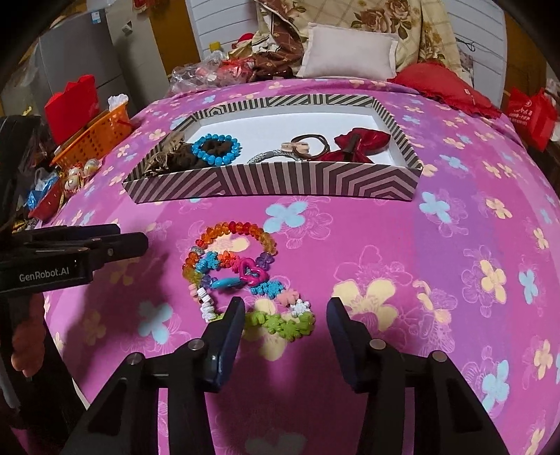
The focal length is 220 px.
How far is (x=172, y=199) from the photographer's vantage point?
22.6cm

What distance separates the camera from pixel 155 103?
67.7cm

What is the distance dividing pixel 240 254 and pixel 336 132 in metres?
0.22

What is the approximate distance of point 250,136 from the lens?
28.8cm

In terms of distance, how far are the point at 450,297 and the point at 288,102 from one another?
358mm

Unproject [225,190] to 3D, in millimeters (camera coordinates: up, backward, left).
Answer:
(57, -202, 55)

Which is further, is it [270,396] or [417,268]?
[417,268]

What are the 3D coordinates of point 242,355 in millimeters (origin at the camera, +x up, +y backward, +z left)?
(-66, -120, 25)

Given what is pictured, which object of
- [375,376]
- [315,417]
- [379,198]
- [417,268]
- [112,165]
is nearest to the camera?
[375,376]

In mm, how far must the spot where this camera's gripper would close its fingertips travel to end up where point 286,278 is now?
24

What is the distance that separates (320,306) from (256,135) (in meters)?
0.26

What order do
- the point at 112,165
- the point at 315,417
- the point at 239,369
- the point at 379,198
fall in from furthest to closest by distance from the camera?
1. the point at 112,165
2. the point at 379,198
3. the point at 239,369
4. the point at 315,417

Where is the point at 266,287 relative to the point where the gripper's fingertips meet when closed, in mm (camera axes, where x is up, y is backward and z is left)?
(10, -14, 12)

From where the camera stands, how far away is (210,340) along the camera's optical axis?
0.08 meters

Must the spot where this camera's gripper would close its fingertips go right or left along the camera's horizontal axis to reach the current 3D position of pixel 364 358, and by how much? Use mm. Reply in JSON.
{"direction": "right", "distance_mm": 30}

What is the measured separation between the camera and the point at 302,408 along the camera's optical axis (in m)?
0.10

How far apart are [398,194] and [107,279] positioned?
0.30 metres

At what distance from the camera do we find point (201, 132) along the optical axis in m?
0.34

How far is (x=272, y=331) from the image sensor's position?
0.13m

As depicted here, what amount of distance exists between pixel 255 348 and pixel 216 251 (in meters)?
0.09

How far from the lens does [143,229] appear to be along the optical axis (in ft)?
0.67

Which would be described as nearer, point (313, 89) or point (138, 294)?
point (138, 294)

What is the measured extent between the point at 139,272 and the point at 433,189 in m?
0.31

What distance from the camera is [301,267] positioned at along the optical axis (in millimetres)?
151

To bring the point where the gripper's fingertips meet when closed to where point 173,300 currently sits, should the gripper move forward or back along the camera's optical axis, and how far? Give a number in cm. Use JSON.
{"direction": "forward", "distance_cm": 2.0}

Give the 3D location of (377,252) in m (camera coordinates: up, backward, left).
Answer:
(-0.003, -0.150, -0.071)

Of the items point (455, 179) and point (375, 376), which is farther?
point (455, 179)
